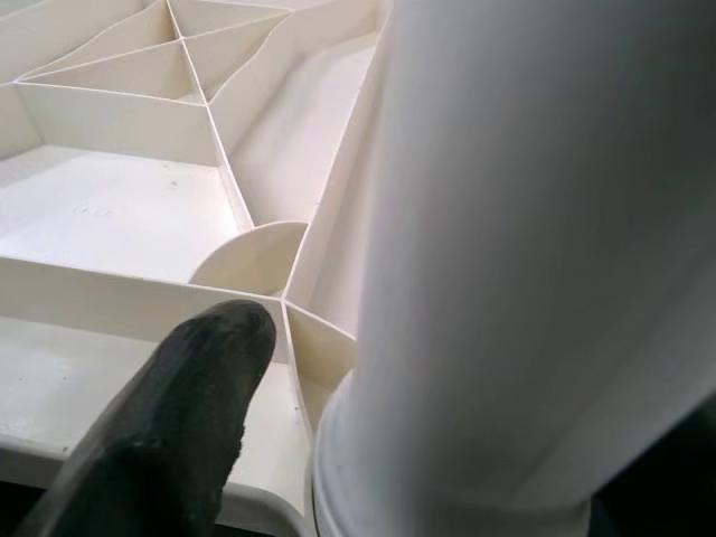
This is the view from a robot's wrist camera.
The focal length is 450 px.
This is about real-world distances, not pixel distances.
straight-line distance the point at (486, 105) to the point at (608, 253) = 0.028m
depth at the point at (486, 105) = 0.070m
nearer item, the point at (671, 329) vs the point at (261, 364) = the point at (671, 329)
